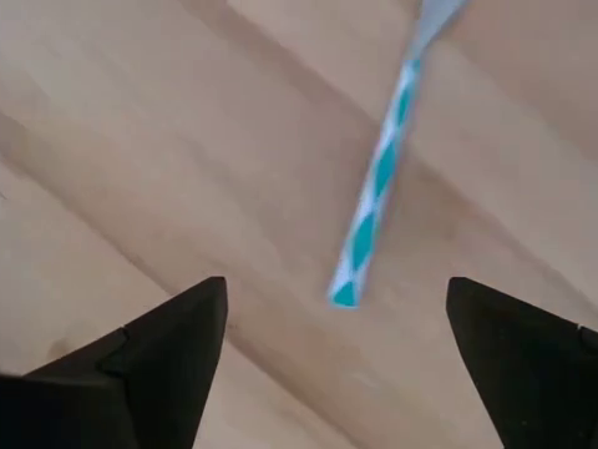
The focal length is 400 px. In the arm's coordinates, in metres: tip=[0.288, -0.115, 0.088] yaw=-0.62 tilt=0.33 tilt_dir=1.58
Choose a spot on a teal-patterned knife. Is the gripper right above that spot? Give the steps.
Teal-patterned knife: pixel (370, 217)
Going straight down, the gripper lands at: (360, 253)
Offset right in the image ≈ 0.005 m
Offset up in the image ≈ 0.017 m
Image right, in the arm's axes = (cos(yaw), sin(yaw)) = (cos(-0.62), sin(-0.62)) = (0.814, -0.581)
Image up, in the arm's axes = (-sin(yaw), cos(yaw)) = (0.581, 0.814)
Move = offset right × image right + offset up × image up = 0.005 × (0.814, -0.581) + 0.017 × (0.581, 0.814) = (0.014, 0.011) m
Goal = tip + move = (0.288, -0.115) + (0.014, 0.011) = (0.302, -0.104) m
Distance to move = √(0.014² + 0.011²) = 0.018 m
Lined up (within 0.02 m)? 0.018 < 0.02, so yes
